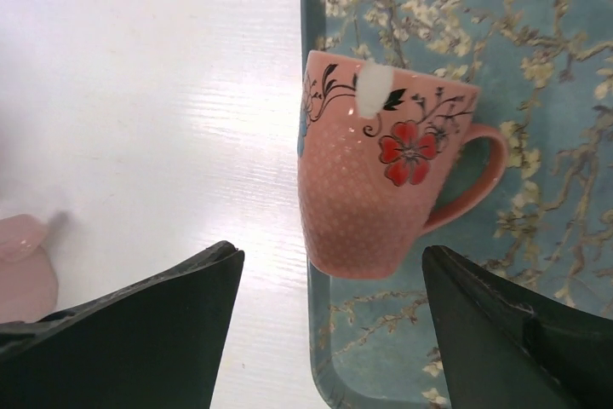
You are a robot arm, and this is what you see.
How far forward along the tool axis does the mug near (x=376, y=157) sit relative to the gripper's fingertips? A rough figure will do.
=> 3cm.
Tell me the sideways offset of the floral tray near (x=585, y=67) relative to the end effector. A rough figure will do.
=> 14cm right.
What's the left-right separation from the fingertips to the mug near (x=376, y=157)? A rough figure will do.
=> 2cm right.
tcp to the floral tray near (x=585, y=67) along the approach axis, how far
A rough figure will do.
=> 10cm.
